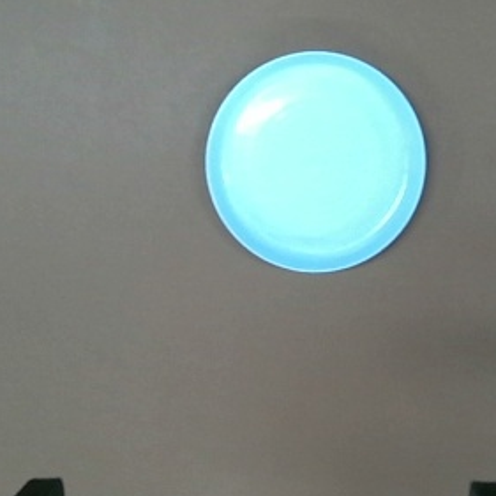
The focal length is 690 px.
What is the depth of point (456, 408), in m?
0.624
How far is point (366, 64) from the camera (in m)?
0.566
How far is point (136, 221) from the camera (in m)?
0.614
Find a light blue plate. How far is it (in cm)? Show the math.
Location: (316, 143)
Edge pixels: (315, 52), (315, 270)
Size in the image = 270 - 52 = 218 px
Real size ≈ 18.5 cm
Depth = focal length × real size / size in the image = 690 × 18.5 / 218 = 58.6 cm
